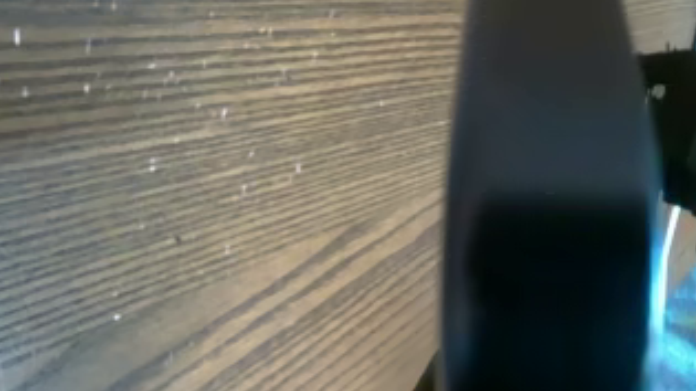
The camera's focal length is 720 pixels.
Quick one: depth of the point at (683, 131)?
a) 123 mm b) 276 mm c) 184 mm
b)

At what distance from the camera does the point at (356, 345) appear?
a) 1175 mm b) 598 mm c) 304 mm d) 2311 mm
c)

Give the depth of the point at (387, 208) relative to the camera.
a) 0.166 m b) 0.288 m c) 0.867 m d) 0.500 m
b)

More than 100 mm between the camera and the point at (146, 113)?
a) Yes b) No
a)

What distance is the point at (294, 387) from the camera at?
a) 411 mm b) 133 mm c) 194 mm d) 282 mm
d)

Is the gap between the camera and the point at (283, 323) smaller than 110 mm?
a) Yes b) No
b)

